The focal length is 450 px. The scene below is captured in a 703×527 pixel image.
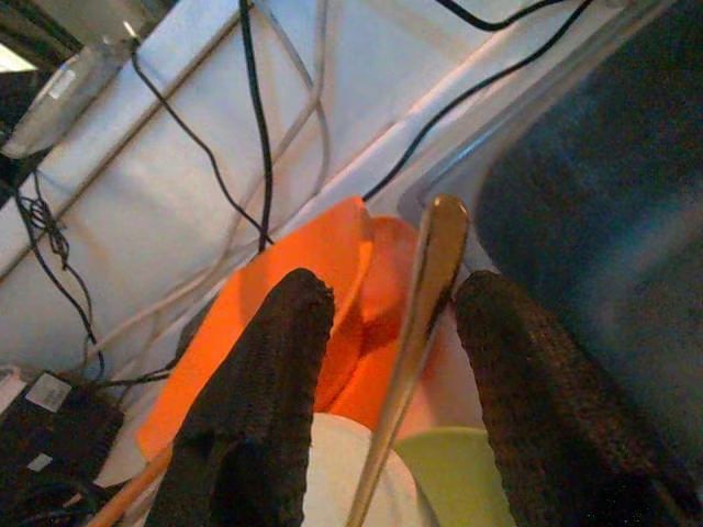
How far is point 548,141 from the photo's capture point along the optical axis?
345 millimetres

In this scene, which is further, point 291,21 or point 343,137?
point 343,137

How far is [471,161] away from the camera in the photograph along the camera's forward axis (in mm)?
352

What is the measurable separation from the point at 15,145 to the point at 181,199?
0.134 metres

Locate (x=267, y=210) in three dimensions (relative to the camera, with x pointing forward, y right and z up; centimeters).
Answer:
(38.7, -7.8, 4.9)

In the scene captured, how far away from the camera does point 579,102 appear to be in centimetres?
33.9

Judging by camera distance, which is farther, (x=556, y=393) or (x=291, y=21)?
(x=291, y=21)

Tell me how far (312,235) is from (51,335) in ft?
1.232

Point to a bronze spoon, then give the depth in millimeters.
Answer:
[423, 287], 102 millimeters

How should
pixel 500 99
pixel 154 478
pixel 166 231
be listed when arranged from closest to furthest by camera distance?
pixel 154 478 < pixel 500 99 < pixel 166 231

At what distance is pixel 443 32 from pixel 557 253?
0.219m

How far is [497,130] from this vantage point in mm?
358

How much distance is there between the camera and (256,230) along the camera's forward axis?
442 millimetres

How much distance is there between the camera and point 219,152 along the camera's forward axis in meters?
0.412

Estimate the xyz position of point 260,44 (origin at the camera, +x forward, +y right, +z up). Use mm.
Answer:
(370, -80, 187)

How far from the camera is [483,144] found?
0.358 metres

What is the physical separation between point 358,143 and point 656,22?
251 millimetres

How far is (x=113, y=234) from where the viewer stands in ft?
1.468
